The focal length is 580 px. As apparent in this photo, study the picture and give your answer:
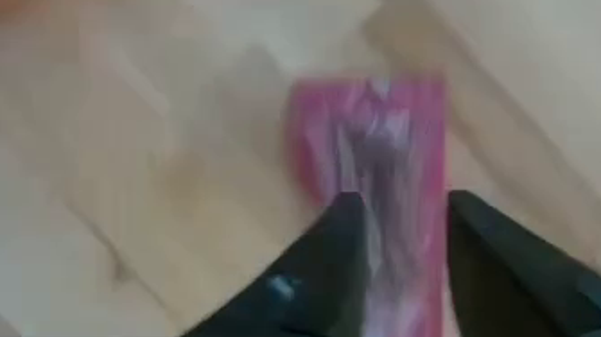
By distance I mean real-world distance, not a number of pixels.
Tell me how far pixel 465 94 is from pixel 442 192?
3.7cm

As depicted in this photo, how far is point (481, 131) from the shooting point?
0.212 metres

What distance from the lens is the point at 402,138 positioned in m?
0.209

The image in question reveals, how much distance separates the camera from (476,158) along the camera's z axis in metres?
0.213

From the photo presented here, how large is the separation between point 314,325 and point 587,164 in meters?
0.185

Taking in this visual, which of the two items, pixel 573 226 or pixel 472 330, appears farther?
pixel 573 226

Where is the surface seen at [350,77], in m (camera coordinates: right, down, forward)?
(0.019, -0.033, 0.211)

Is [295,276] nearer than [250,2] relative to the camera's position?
Yes

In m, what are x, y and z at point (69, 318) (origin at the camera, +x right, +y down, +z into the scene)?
(-0.083, 0.054, 0.226)

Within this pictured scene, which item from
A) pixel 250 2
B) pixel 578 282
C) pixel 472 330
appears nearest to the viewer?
pixel 578 282

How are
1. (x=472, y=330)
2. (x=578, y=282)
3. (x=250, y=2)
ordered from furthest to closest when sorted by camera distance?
(x=250, y=2)
(x=472, y=330)
(x=578, y=282)

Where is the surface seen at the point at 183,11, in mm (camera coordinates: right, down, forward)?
(-41, -56, 210)

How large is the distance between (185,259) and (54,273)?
4.7 cm

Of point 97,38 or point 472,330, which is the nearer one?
point 472,330

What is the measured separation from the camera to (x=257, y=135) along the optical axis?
0.214 meters

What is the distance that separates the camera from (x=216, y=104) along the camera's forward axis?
0.214 m

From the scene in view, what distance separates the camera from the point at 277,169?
21.4 cm

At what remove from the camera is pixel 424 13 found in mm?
207

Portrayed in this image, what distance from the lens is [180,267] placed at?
222 millimetres

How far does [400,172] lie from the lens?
21.1 centimetres

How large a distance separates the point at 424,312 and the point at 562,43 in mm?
113

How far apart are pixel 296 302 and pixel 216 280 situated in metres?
0.160

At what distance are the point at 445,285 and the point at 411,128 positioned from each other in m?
0.061
